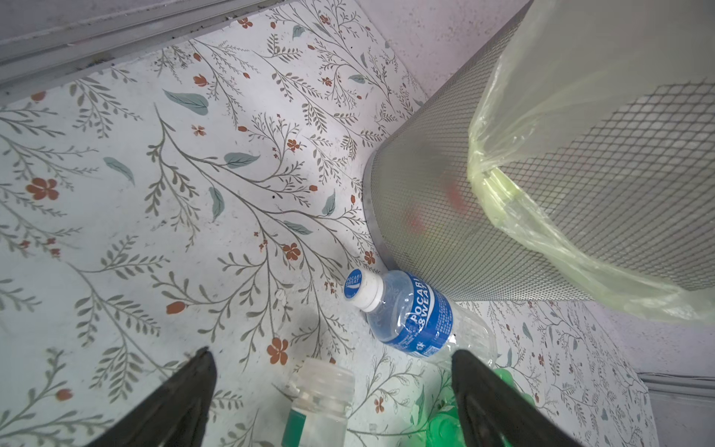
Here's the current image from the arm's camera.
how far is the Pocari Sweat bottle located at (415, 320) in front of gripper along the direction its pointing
8.1cm
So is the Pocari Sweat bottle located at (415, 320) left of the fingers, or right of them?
right
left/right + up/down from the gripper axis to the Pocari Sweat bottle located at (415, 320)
right 6.0cm, down 6.7cm
